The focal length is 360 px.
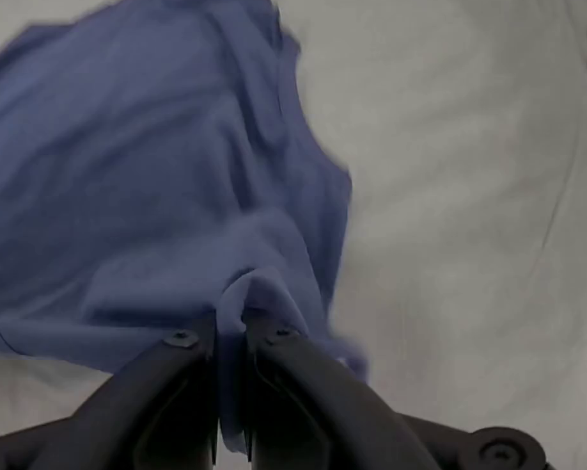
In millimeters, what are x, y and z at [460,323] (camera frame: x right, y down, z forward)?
(102, 57, 208)

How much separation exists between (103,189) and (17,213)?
8.4 centimetres

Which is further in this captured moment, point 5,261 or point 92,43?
point 92,43

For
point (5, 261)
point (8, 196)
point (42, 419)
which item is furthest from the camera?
point (8, 196)

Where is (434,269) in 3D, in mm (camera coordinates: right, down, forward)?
(90, 24, 226)

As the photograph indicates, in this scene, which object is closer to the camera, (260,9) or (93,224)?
(93,224)

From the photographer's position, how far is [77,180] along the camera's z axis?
25.6cm

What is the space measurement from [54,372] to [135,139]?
0.190 metres

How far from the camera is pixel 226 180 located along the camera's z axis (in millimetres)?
246

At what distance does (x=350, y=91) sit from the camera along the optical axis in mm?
305

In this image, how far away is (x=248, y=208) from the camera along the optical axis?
0.790 ft

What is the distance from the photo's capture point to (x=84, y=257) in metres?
0.225

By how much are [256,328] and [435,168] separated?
0.214m

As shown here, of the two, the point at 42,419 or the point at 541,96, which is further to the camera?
the point at 541,96

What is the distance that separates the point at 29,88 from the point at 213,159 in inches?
10.74

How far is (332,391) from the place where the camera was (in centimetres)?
7.3

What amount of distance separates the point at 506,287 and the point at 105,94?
14.86 inches

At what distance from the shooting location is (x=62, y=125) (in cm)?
28.4

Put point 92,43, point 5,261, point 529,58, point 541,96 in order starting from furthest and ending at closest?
point 92,43 > point 529,58 > point 541,96 > point 5,261

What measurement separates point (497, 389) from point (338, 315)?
0.109 m

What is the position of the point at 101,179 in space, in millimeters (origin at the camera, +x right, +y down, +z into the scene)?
(-150, -39, 256)

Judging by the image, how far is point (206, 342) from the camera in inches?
3.59

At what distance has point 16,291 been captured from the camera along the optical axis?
0.684ft
